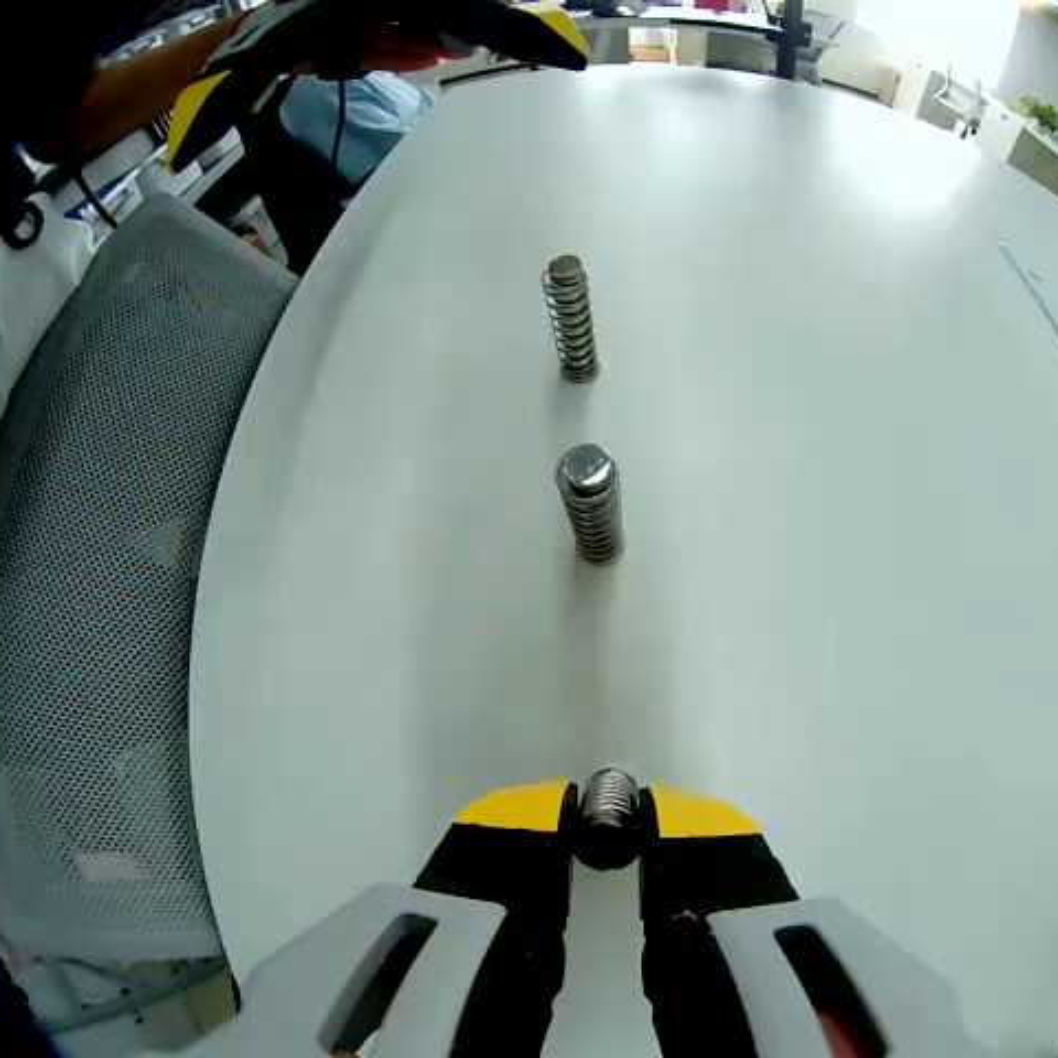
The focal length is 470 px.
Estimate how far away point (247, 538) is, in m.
0.18
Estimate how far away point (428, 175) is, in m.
0.26
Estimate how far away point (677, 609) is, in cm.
15.6
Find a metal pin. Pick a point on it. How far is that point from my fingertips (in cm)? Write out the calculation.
Where the fingertips would meet: pixel (608, 775), depth ≈ 12.5 cm
Metal pin: pixel (587, 474), depth ≈ 10.8 cm
Forward = object depth − fingertip depth = 10.8 − 12.5 = -1.7 cm
Right of the fingertips ≈ -0.6 cm
Down from the fingertips ≈ -8.2 cm
Distance = √(forward² + right² + down²) = √((-1.7)² + (-0.6)² + (-8.2)²) = 8.4 cm
